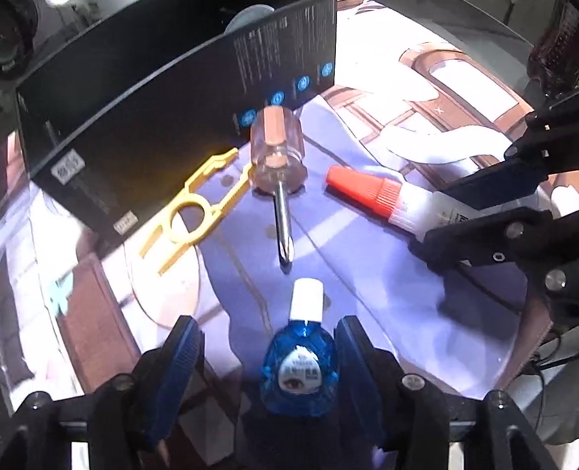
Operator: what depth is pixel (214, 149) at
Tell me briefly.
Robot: About 6.2 in from the camera.
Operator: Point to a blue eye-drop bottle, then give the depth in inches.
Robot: (301, 372), 4.2 in
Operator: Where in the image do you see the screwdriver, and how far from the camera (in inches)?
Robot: (278, 169), 5.5 in
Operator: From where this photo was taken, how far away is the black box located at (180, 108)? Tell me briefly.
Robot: 4.7 in.
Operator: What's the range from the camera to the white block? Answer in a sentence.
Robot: The camera can't see the white block from here.
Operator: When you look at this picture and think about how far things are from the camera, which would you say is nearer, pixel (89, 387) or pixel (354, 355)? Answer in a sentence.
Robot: That would be pixel (354, 355).
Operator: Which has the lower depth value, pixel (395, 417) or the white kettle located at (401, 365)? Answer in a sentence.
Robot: I can't tell, because I don't see any white kettle.
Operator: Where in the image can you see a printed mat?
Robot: (371, 270)
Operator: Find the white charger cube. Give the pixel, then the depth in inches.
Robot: I don't see a white charger cube.
